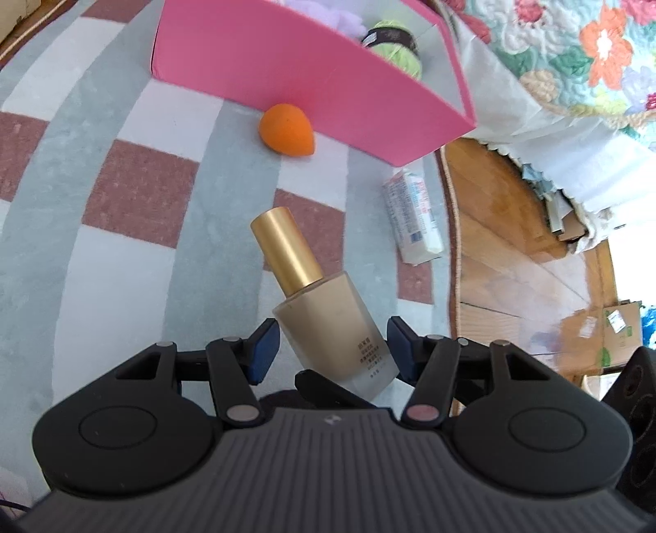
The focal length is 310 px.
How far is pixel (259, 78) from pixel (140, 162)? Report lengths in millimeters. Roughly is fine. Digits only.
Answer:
113
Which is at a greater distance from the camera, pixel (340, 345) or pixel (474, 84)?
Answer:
pixel (474, 84)
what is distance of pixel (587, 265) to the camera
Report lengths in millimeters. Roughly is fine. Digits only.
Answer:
1124
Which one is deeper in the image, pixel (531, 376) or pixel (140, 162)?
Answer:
pixel (140, 162)
